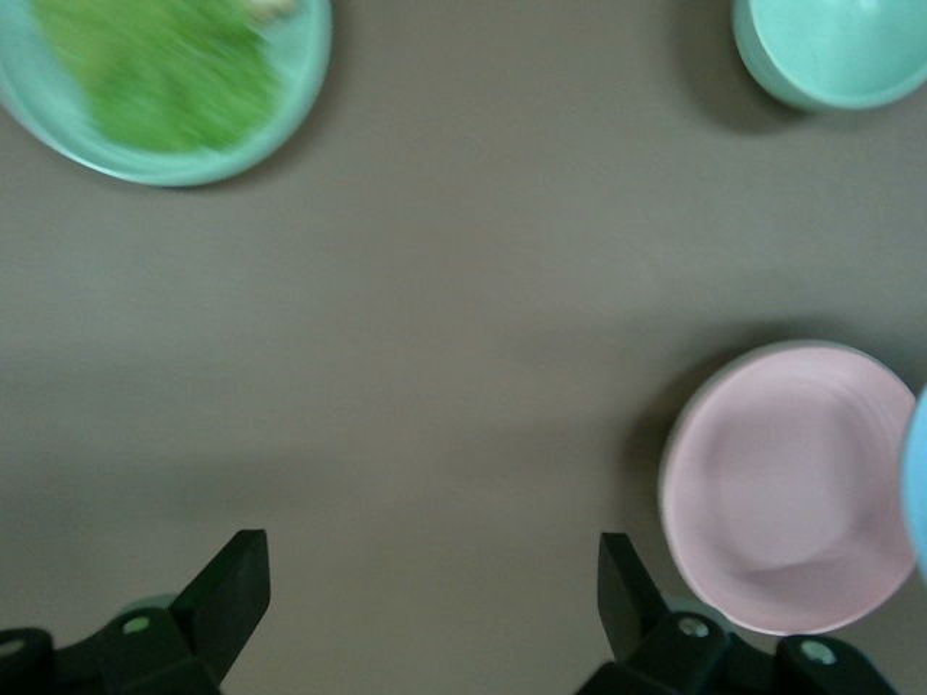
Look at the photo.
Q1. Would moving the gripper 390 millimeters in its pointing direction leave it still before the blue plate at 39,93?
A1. no

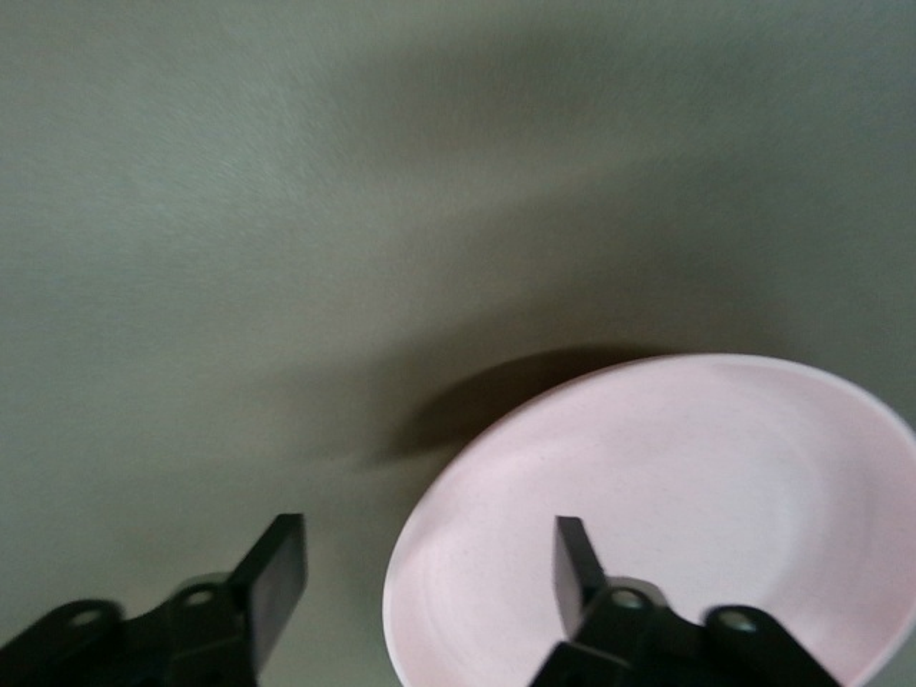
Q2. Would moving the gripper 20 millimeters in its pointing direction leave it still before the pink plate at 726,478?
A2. yes

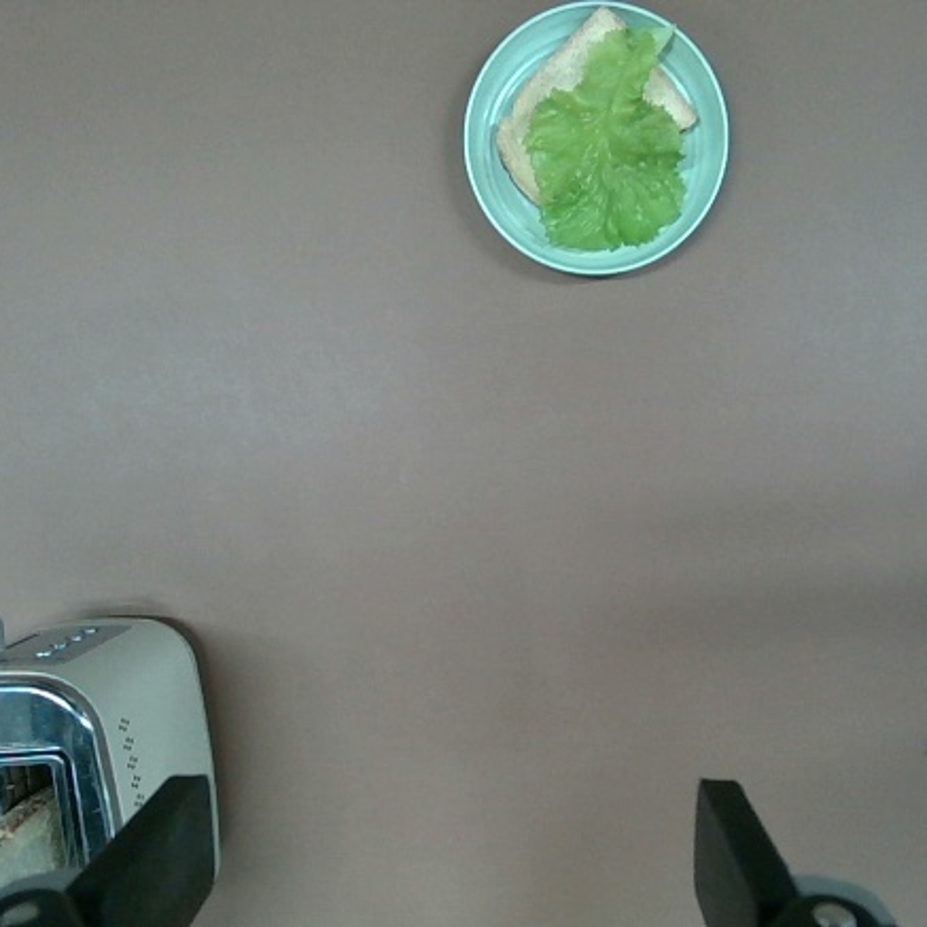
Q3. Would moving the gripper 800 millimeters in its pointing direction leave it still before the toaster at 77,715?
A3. no

